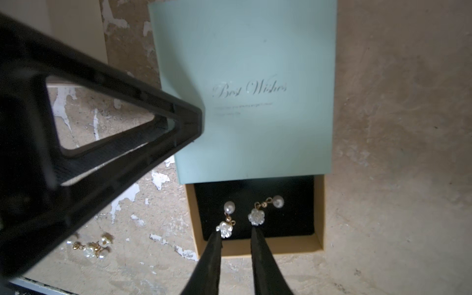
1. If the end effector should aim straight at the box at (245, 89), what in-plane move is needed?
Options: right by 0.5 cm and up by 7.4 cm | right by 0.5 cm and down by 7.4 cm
right by 0.5 cm and up by 7.4 cm
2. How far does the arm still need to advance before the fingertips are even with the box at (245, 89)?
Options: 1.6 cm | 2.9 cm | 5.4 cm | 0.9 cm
2.9 cm
